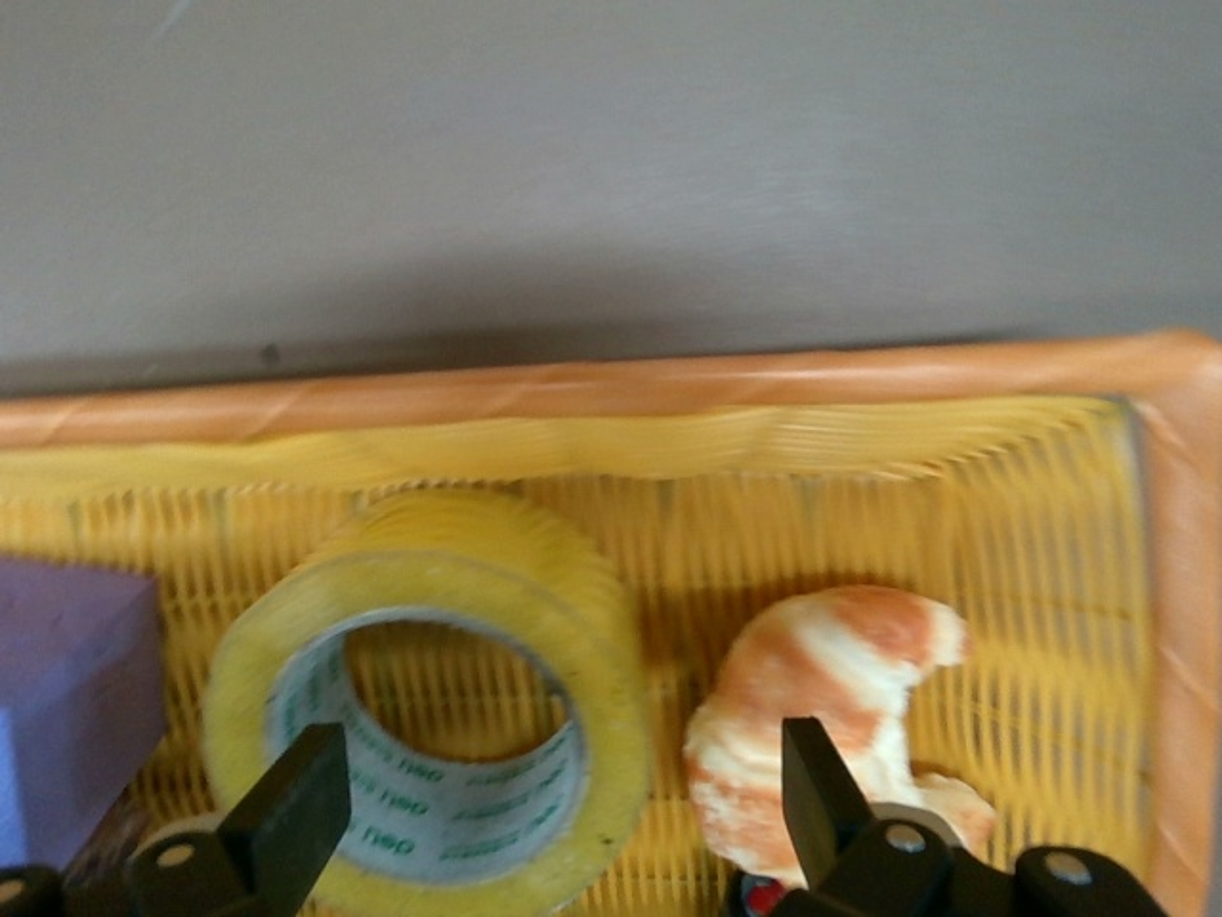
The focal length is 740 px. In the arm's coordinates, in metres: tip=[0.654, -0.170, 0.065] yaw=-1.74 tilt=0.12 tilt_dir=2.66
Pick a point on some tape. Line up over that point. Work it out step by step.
Tape: at (510, 835)
Going straight down, the gripper lands at: (573, 689)
Offset right in the image ≈ -0.020 m
Offset up in the image ≈ -0.055 m
Image right, in the arm's axes = (cos(yaw), sin(yaw)) = (cos(-1.74), sin(-1.74)) = (-0.168, -0.986)
Image up, in the arm's axes = (-sin(yaw), cos(yaw)) = (0.986, -0.168)
Move = offset right × image right + offset up × image up = -0.020 × (-0.168, -0.986) + (-0.055) × (0.986, -0.168) = (-0.051, 0.029) m
Target = tip + move = (0.654, -0.170) + (-0.051, 0.029) = (0.603, -0.141) m
Length of the move = √((-0.051)² + 0.029²) = 0.059 m
Lined up already (within 0.02 m)? 0.059 ≥ 0.02, so no
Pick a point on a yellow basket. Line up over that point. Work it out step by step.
Yellow basket: at (1028, 486)
Going straight down, the gripper lands at: (573, 689)
Offset right in the image ≈ 0.115 m
Offset up in the image ≈ 0.045 m
Image right, in the arm's axes = (cos(yaw), sin(yaw)) = (cos(-1.74), sin(-1.74)) = (-0.168, -0.986)
Image up, in the arm's axes = (-sin(yaw), cos(yaw)) = (0.986, -0.168)
Move = offset right × image right + offset up × image up = 0.115 × (-0.168, -0.986) + 0.045 × (0.986, -0.168) = (0.025, -0.121) m
Target = tip + move = (0.654, -0.170) + (0.025, -0.121) = (0.679, -0.291) m
Length of the move = √(0.025² + (-0.121)²) = 0.124 m
Lined up already (within 0.02 m)? 0.124 ≥ 0.02, so no
